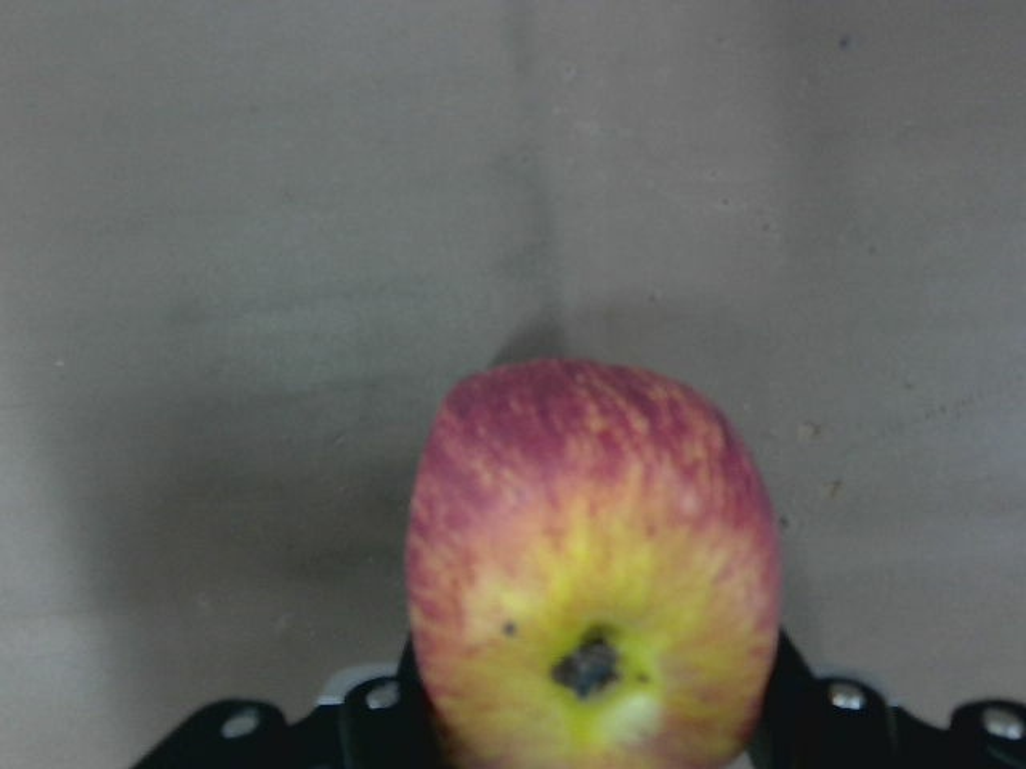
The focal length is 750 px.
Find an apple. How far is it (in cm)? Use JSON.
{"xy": [593, 556], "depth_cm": 10.0}
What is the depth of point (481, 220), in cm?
14.6
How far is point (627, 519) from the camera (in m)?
0.102
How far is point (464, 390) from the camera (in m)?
0.124
